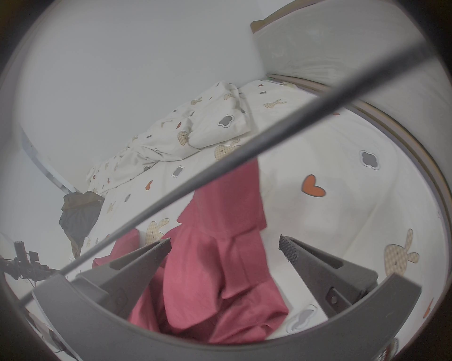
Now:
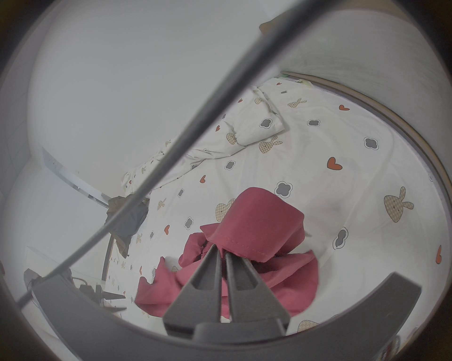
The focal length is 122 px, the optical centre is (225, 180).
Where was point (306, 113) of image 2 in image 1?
[284, 115]
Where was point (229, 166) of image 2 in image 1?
[176, 173]
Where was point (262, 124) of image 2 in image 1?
[221, 122]
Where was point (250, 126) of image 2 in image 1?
[208, 123]
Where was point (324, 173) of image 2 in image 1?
[296, 200]
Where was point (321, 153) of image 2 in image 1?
[296, 167]
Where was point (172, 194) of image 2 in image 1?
[121, 197]
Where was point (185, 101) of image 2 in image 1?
[157, 94]
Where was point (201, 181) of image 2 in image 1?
[146, 188]
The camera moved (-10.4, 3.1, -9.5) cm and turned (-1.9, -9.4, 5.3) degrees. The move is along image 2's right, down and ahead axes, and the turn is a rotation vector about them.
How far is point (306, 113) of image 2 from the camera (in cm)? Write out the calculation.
Match in image 1: (284, 115)
Lens distortion: too large to triangulate
Estimated depth ≈ 37.4 cm
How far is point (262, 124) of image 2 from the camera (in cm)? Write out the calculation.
Match in image 1: (221, 122)
Lens distortion: too large to triangulate
Estimated depth ≈ 39.2 cm
